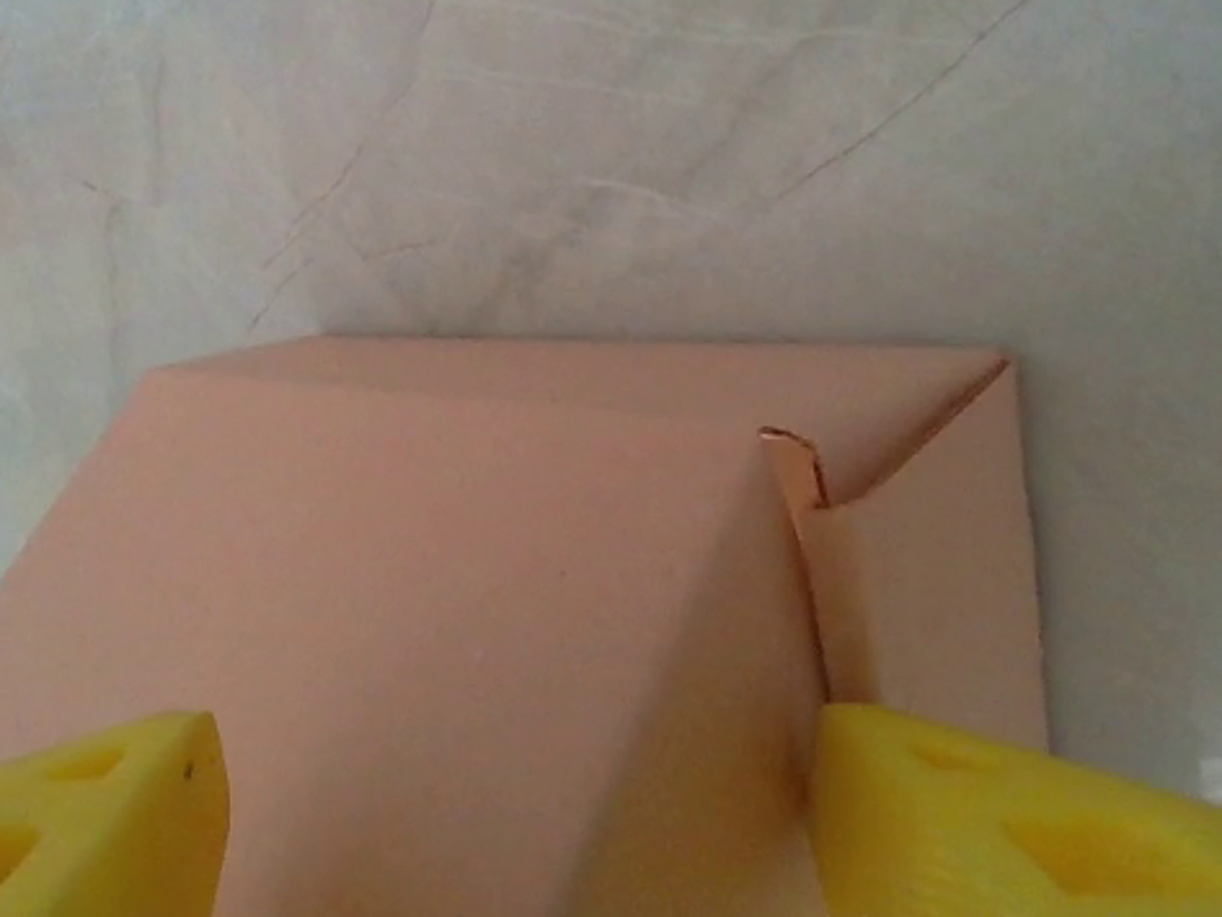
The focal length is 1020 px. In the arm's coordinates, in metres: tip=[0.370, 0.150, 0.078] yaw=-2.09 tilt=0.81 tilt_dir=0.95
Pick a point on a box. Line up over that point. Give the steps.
Box: pixel (458, 608)
Spot straight below the gripper: (513, 760)
Offset right in the image ≈ -0.013 m
Offset up in the image ≈ 0.007 m
Image right, in the arm's axes = (cos(yaw), sin(yaw)) = (cos(-2.09), sin(-2.09)) = (-0.496, -0.868)
Image up, in the arm's axes = (-sin(yaw), cos(yaw)) = (0.868, -0.496)
Move = offset right × image right + offset up × image up = -0.013 × (-0.496, -0.868) + 0.007 × (0.868, -0.496) = (0.013, 0.008) m
New position = tip + move = (0.370, 0.150) + (0.013, 0.008) = (0.383, 0.158) m
Length of the move = √(0.013² + 0.008²) = 0.015 m
Lined up already (within 0.02 m)? 0.015 < 0.02, so yes
